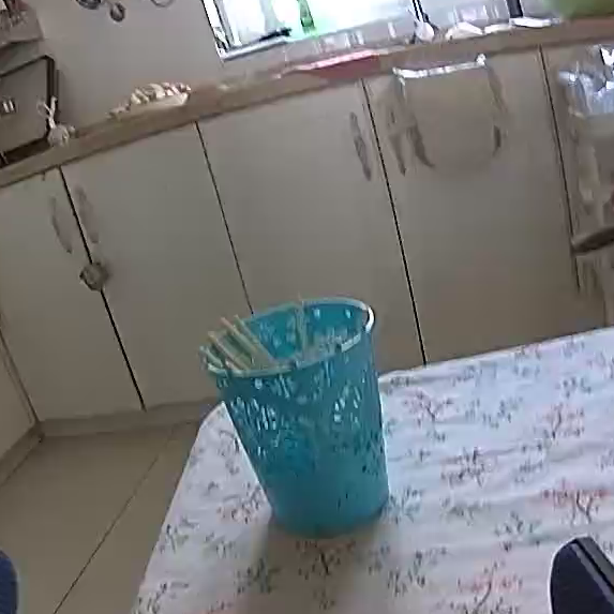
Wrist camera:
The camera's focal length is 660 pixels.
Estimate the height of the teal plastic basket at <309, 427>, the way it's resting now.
It's 15.1 cm tall.
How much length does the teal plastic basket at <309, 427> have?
Roughly 19.2 cm at its longest.
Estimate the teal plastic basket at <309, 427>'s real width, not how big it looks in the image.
10.8 cm or so.
